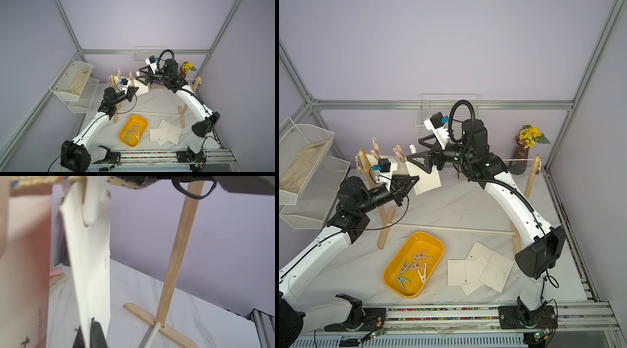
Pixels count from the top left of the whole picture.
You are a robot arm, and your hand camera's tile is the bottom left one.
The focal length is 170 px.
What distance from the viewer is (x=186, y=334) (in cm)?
61.5

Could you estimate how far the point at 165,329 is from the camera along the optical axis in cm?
58.7

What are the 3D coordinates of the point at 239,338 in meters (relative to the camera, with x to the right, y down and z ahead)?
(0.295, 0.207, 0.669)

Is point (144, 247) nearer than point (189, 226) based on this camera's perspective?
No

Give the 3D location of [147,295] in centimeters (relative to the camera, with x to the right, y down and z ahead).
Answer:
(2.6, 11.1, 71.2)

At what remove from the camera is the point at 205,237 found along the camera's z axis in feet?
2.42

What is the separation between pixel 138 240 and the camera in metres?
0.83

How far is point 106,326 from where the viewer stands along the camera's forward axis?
0.15 meters

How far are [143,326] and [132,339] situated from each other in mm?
59

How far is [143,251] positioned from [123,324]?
363 millimetres

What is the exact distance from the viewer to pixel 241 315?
0.83 metres

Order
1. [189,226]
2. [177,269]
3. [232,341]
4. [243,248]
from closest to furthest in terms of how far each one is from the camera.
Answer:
1. [189,226]
2. [177,269]
3. [232,341]
4. [243,248]

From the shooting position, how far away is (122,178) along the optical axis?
13.3cm

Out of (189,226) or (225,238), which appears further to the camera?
(225,238)

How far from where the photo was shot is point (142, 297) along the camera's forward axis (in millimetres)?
691

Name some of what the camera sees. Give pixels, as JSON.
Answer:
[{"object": "string", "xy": [42, 179]}]

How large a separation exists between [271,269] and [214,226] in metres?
0.21

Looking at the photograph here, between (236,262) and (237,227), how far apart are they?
0.396ft
